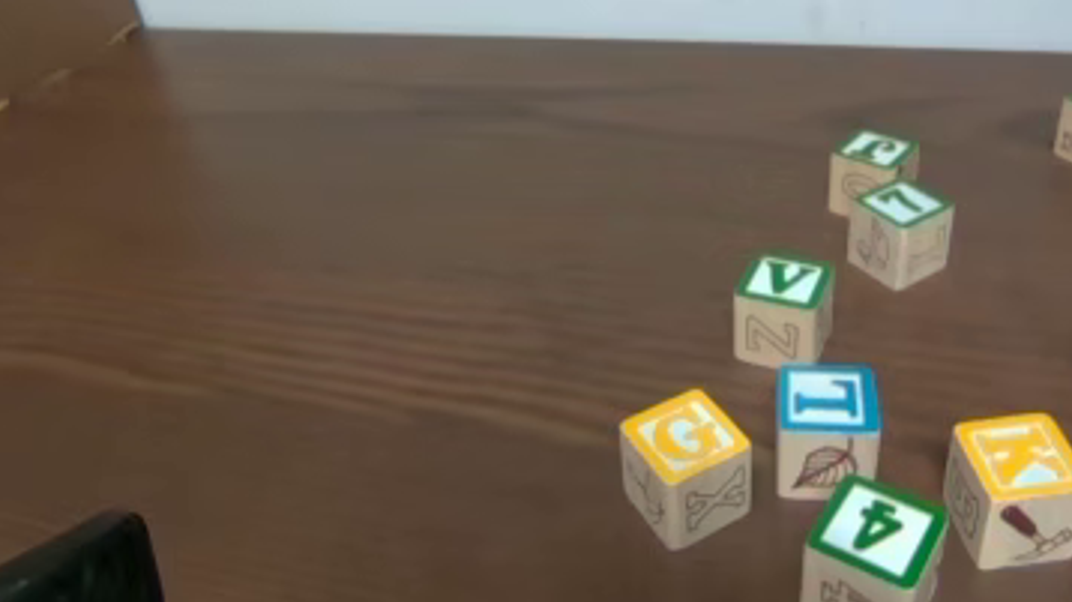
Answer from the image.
the butterfly block near (x=684, y=444) distance from lens:
0.289 m
width (the butterfly block near (x=684, y=444)):
0.040 m
